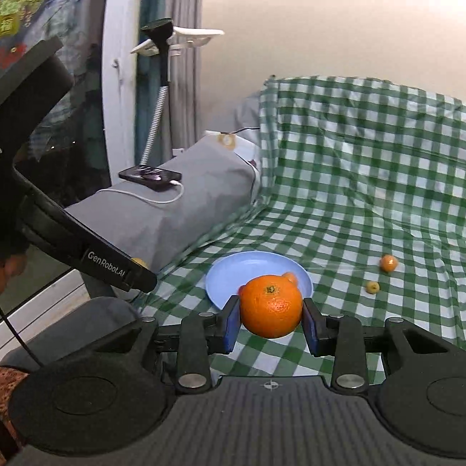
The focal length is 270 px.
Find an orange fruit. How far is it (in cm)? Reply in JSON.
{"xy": [271, 301], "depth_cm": 12.5}
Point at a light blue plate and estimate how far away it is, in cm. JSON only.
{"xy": [233, 271], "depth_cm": 52.9}
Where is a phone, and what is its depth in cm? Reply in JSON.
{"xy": [155, 178], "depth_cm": 51.6}
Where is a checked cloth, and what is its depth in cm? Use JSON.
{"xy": [372, 169], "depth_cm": 74.1}
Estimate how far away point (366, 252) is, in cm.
62.7
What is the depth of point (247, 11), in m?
0.822
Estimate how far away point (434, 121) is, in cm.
62.4
